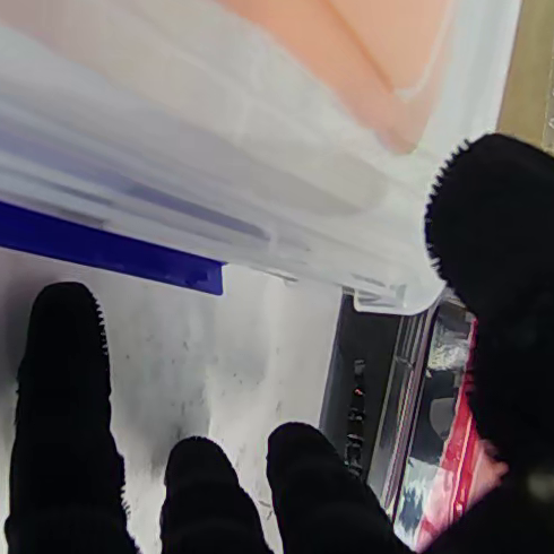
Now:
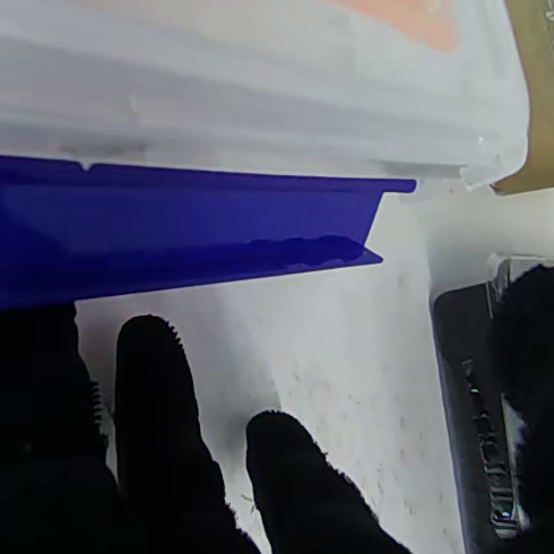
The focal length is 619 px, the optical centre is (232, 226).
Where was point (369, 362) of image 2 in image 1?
[266, 338]
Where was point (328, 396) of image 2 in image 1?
[214, 366]
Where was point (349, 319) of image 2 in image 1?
[261, 290]
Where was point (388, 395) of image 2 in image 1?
[275, 374]
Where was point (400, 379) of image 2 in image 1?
[292, 360]
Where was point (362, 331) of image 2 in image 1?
[269, 305]
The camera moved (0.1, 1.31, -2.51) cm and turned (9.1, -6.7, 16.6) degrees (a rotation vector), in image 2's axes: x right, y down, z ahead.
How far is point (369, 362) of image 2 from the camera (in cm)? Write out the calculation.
Same point in image 1: (266, 338)
Lens distortion: small
Corrected for the turn = (266, 338) rotated by (-9.1, 6.7, -16.6) degrees = (389, 419)
Disparity in y = 419 − 362 = 57 px
Pixels from centre = 419 − 226 = 193 px
Depth = (focal length × move down − pixels from centre × move ahead) / disparity = (619 × 1.31 − 193 × (-2.51)) / 57 = (810.89 − (-484.43)) / 57 = 1295.32 / 57 = 22.7 cm
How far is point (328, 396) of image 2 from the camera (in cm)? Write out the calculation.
Same point in image 1: (214, 366)
Lens distortion: small
Corrected for the turn = (214, 366) rotated by (-9.1, 6.7, -16.6) degrees = (345, 463)
Disparity in y = 463 − 396 = 67 px
Pixels from centre = 463 − 226 = 237 px
Depth = (focal length × move down − pixels from centre × move ahead) / disparity = (619 × 1.31 − 237 × (-2.51)) / 67 = (810.89 − (-594.87)) / 67 = 1405.76 / 67 = 21.0 cm
